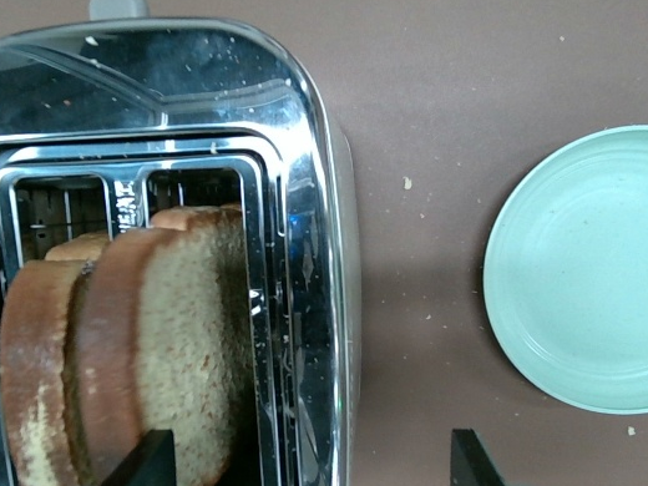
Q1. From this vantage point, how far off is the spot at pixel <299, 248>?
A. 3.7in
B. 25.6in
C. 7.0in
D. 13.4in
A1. C.

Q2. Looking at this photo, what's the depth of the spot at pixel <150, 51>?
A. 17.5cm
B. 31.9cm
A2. A.

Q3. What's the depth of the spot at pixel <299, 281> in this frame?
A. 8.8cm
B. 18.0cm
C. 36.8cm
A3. B.

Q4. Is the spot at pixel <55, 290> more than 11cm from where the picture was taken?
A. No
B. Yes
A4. B.

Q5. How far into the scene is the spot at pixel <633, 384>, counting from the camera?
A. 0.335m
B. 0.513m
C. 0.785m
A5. A.

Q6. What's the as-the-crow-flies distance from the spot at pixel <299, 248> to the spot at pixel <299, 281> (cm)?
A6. 1.2cm.

